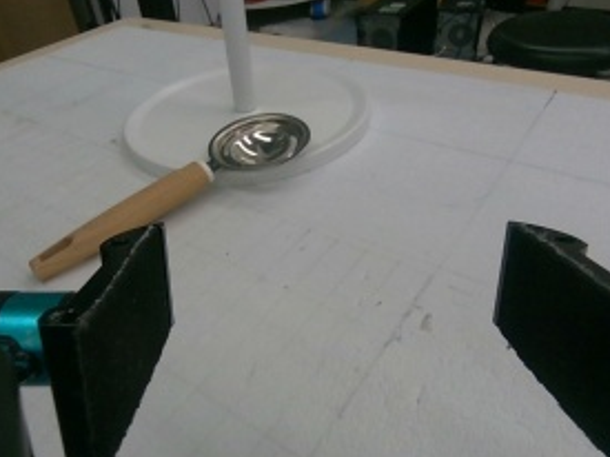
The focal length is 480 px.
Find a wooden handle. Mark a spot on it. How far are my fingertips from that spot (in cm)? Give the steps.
Where the fingertips would meet: pixel (321, 262), depth ≈ 11.2 cm
Wooden handle: pixel (167, 194), depth ≈ 30.6 cm
Forward = object depth - fingertip depth = 30.6 - 11.2 = 19.4 cm
Right of the fingertips ≈ -8.2 cm
Down from the fingertips ≈ -3.2 cm
Total distance = √(forward² + right² + down²) = √(19.4² + (-8.2)² + (-3.2)²) = 21.3 cm
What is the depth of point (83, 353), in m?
0.064
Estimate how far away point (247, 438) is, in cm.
19.5
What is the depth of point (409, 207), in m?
0.304
